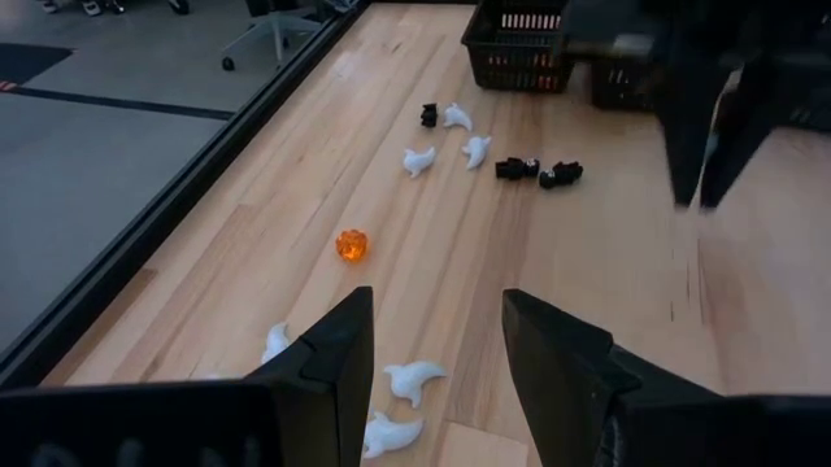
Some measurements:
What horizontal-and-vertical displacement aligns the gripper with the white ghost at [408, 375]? Left: 1.6 cm and down: 10.0 cm
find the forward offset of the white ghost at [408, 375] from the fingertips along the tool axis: ~10.1 cm
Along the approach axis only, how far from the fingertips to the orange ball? ~18.4 cm
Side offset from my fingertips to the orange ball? Left: 5.7 cm
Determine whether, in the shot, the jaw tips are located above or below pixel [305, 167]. Below
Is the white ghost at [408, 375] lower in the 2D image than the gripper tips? Yes
